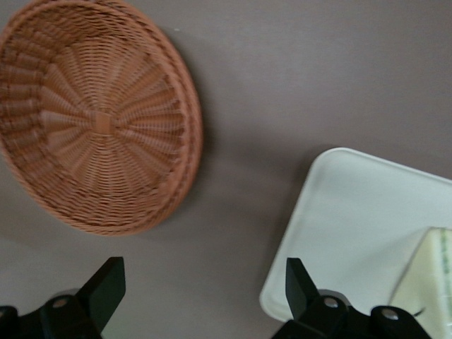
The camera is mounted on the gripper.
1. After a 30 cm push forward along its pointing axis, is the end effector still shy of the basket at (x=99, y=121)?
no
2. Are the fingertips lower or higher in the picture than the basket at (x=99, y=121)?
lower
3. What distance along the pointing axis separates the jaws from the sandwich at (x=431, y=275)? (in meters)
0.136 m
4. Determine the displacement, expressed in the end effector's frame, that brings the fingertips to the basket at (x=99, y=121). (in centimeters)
left 16.3 cm, up 8.7 cm and forward 22.9 cm
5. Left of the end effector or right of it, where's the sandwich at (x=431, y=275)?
right
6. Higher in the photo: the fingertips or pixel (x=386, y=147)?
pixel (x=386, y=147)
